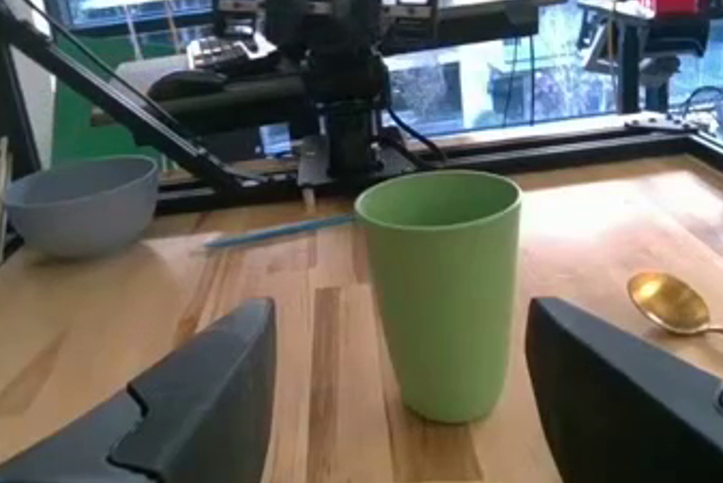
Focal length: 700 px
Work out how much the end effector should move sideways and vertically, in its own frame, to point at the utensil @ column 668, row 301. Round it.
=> The alignment correction needed for the utensil @ column 668, row 301 in the gripper's frame is 0.19 m to the right and 0.15 m down.
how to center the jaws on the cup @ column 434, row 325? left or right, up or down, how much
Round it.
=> I'd say 0.03 m to the right and 0.12 m down.
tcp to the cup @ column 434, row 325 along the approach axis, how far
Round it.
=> The cup @ column 434, row 325 is 0.21 m ahead.
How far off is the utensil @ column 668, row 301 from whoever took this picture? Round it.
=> Depth: 0.44 m.
